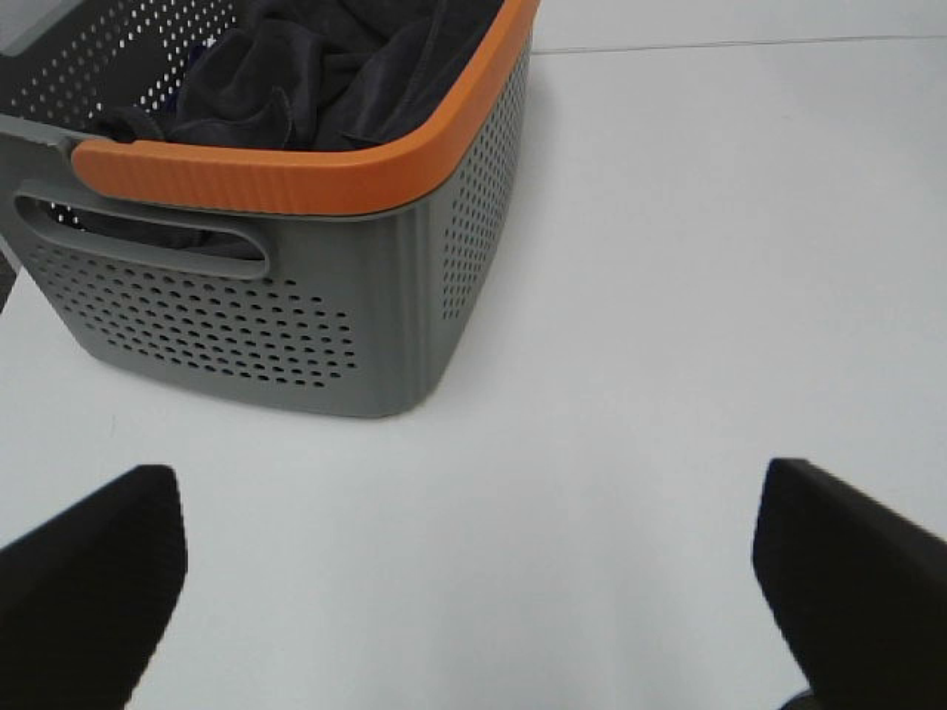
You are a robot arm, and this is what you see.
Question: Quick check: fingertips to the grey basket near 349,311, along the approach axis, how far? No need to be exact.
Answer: 22 cm

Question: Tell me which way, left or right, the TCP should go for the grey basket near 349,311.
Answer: left

